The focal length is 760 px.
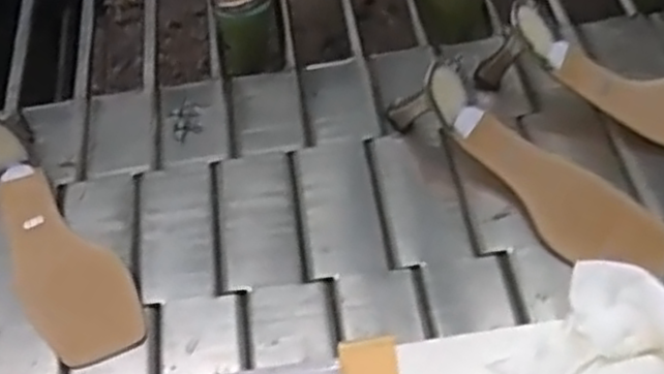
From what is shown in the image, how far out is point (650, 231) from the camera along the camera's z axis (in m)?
0.548

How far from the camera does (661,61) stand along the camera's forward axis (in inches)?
26.44

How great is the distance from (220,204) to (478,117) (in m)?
0.211

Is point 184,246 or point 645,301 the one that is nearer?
point 645,301

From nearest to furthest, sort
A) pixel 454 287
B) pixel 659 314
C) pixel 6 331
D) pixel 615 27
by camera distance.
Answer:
pixel 659 314 → pixel 6 331 → pixel 454 287 → pixel 615 27

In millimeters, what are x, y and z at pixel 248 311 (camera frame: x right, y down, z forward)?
(-60, 89, 543)

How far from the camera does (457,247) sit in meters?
0.638

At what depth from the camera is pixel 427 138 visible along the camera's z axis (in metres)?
0.649

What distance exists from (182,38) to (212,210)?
0.463m

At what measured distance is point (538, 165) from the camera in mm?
572

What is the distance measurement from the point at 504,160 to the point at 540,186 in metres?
0.032

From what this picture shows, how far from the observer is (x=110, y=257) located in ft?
1.881

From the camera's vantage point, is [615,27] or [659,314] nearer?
[659,314]

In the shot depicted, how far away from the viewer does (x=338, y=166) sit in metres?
0.623

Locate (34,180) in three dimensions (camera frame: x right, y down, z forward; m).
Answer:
(-0.238, -0.005, 0.602)

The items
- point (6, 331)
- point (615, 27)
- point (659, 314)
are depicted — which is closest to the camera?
point (659, 314)

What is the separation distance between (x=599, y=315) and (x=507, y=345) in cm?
5.6

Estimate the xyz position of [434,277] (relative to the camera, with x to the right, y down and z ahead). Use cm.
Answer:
(8.5, 7.5, 63.2)

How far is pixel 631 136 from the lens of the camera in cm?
61.9

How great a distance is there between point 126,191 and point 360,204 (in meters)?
0.190

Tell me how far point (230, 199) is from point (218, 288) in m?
0.080

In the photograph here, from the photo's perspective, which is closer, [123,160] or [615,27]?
[123,160]

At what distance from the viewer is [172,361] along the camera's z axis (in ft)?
1.710
